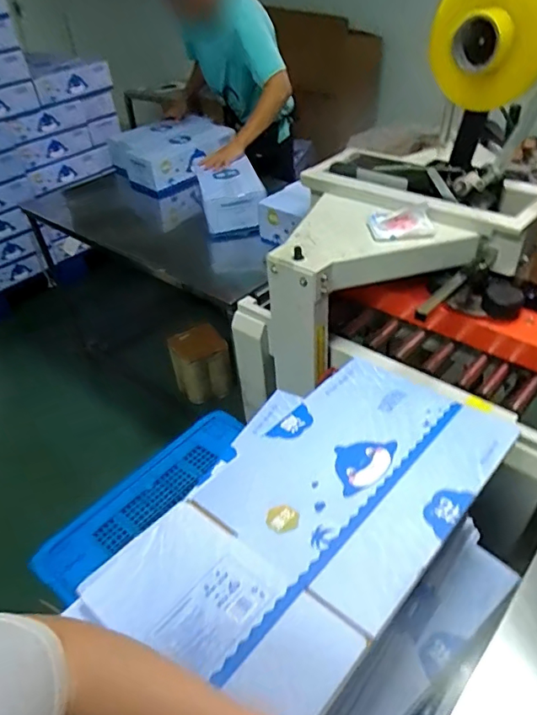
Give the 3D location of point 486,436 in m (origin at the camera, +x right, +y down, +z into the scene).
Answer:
(0.343, 0.126, 0.793)

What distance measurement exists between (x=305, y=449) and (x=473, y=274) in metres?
0.571

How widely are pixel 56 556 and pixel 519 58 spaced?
1399 mm

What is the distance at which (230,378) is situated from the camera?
8.043 ft

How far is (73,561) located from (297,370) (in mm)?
717

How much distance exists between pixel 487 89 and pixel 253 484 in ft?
3.004

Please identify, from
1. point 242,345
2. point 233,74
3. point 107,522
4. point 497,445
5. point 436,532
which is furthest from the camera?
point 233,74

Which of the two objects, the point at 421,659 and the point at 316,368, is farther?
the point at 316,368

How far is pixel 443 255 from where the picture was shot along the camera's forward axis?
116.1cm

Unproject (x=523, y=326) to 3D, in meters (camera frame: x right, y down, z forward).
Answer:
(0.553, -0.064, 1.115)

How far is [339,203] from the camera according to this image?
1.284 m

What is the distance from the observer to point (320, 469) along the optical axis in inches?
29.82

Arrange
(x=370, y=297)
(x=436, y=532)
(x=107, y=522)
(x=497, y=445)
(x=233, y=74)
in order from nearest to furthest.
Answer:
(x=436, y=532)
(x=497, y=445)
(x=107, y=522)
(x=370, y=297)
(x=233, y=74)

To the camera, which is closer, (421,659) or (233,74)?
(421,659)

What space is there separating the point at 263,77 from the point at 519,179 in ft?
4.495

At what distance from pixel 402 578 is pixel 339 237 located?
74.0cm

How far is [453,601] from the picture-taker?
0.870 metres

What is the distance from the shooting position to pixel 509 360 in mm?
1169

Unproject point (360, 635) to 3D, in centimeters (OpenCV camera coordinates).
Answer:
(10.2, 31.1, 54.4)

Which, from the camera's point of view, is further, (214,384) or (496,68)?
(214,384)

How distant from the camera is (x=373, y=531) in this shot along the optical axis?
65.9cm

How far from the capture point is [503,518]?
0.969 meters

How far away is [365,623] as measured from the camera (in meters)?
0.555
